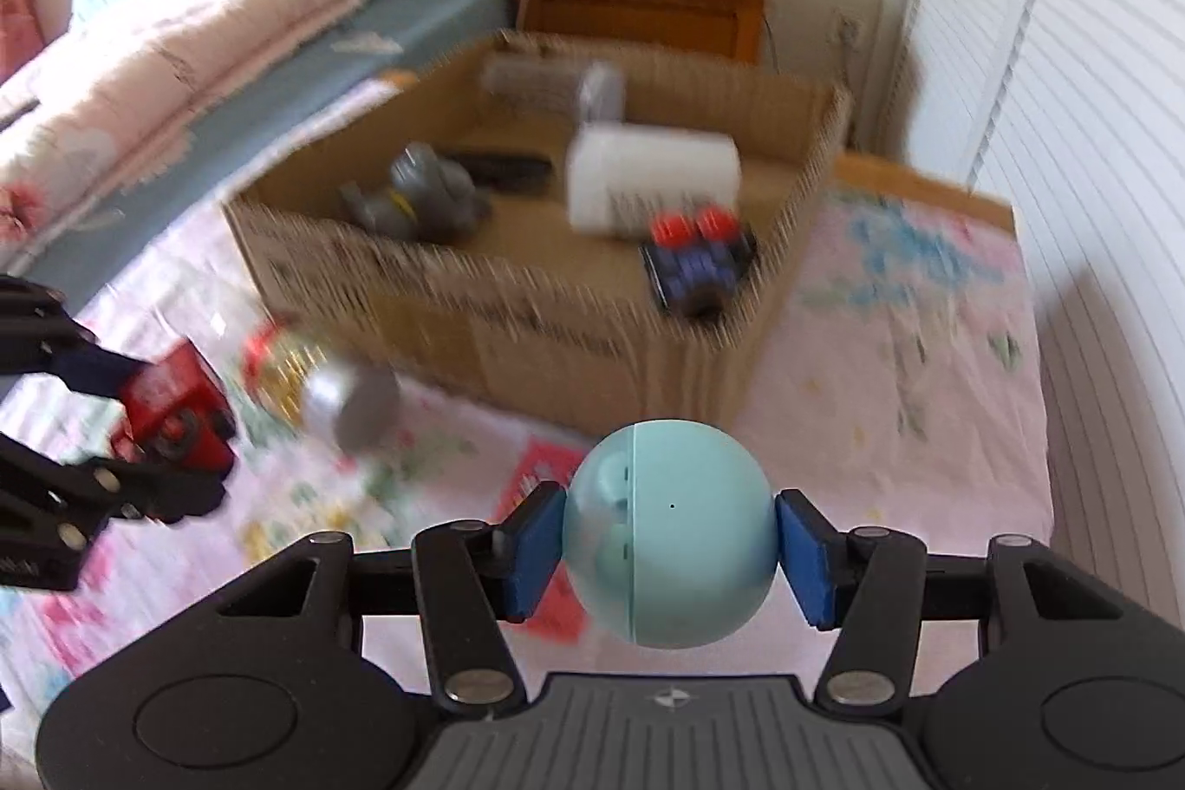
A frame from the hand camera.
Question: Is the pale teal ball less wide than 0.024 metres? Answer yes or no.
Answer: No.

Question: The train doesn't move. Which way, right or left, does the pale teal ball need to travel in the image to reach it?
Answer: left

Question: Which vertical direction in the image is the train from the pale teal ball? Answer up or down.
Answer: up

